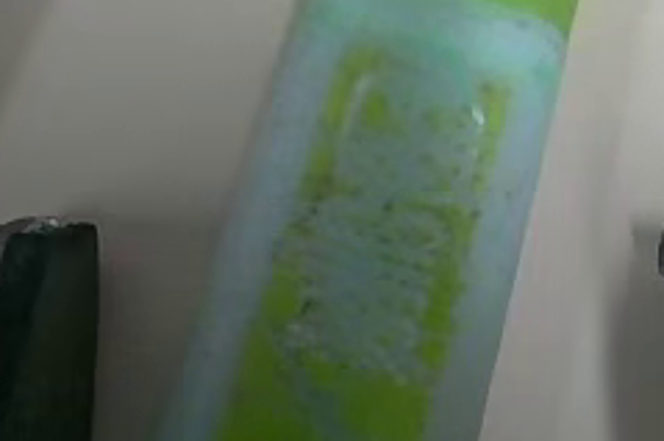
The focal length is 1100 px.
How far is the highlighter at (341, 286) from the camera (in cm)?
9.4
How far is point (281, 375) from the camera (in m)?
0.09
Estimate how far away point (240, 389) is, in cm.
8.7
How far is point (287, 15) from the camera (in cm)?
11.4
